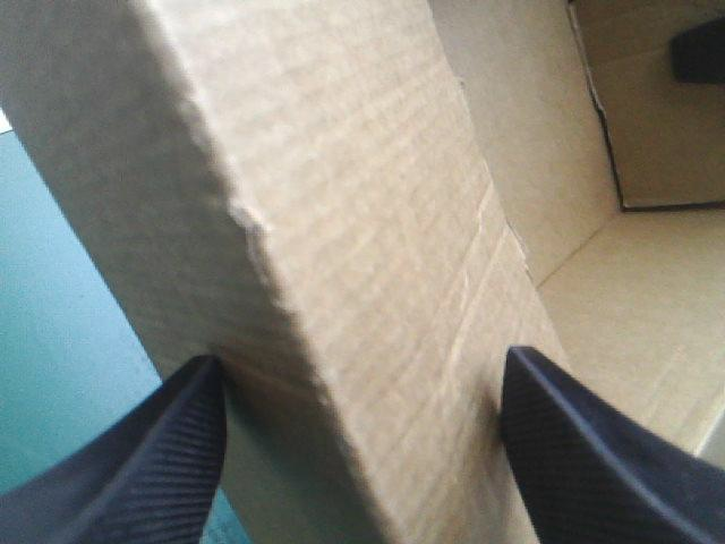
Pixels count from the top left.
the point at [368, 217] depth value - 4.3 inches.
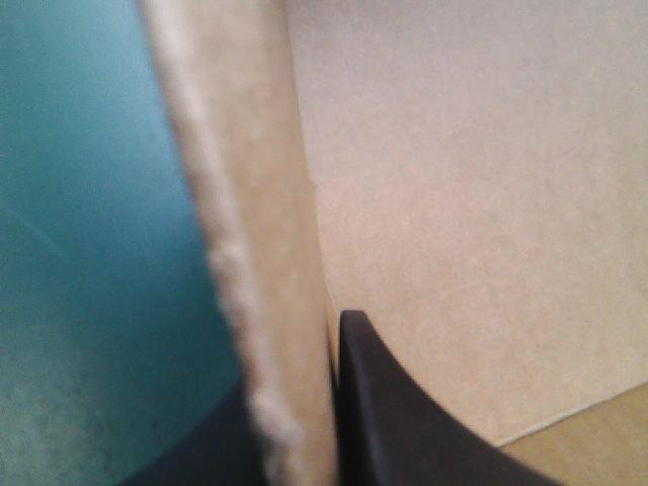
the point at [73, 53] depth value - 9.0 inches.
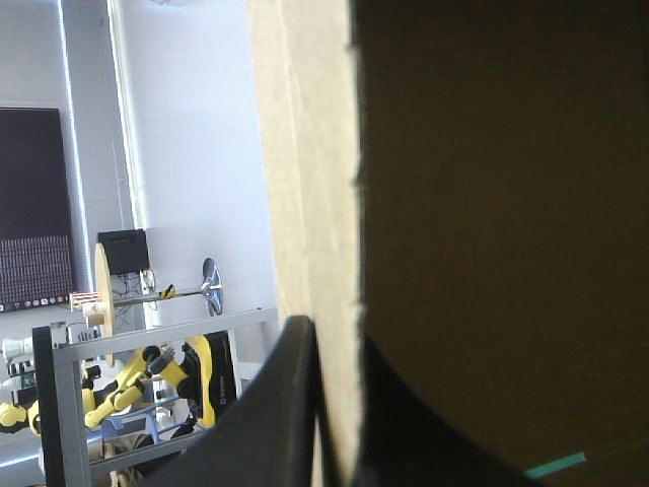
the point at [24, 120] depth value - 139.4 inches.
